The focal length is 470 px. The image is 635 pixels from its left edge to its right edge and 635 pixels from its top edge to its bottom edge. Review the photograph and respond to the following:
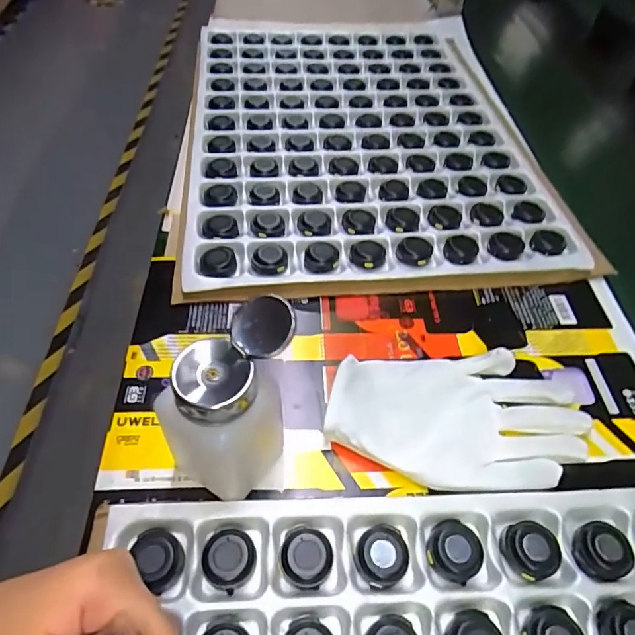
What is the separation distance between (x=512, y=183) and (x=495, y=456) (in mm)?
295

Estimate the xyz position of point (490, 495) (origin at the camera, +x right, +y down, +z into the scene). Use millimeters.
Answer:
(103, 106, 281)

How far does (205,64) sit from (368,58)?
0.719 feet

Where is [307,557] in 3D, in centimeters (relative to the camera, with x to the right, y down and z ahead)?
(-0.6, 12.9, 25.3)

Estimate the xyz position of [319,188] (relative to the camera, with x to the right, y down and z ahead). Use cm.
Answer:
(0.2, -12.7, 46.5)

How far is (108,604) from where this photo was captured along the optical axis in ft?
0.618

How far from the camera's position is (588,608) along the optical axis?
248 mm

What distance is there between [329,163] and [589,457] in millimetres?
353

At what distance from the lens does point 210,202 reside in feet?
1.450

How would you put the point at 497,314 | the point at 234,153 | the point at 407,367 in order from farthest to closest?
the point at 234,153
the point at 497,314
the point at 407,367

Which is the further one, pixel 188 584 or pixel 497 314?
pixel 497 314

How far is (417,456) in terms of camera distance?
30.4cm

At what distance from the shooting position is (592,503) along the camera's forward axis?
280 mm

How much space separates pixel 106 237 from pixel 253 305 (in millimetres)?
1414

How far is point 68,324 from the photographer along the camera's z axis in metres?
1.347

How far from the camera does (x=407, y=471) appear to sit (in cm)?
29.9

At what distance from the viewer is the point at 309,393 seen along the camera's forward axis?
0.338 meters

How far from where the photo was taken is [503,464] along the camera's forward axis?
0.304m

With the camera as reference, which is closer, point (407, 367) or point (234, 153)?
point (407, 367)

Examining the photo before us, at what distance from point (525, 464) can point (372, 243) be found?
0.212 m

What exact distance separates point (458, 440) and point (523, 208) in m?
0.260

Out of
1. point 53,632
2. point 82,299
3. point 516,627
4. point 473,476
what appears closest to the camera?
point 53,632
